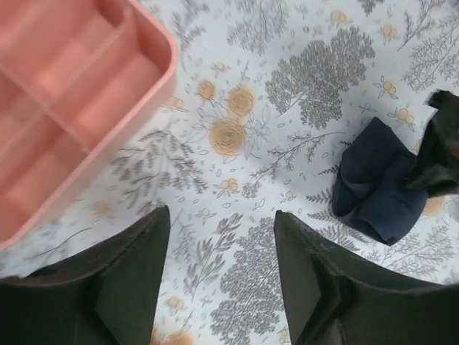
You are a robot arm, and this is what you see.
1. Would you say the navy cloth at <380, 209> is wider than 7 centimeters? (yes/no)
Yes.
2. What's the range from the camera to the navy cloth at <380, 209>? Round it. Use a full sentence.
The range from the camera to the navy cloth at <380, 209> is 32 centimeters.
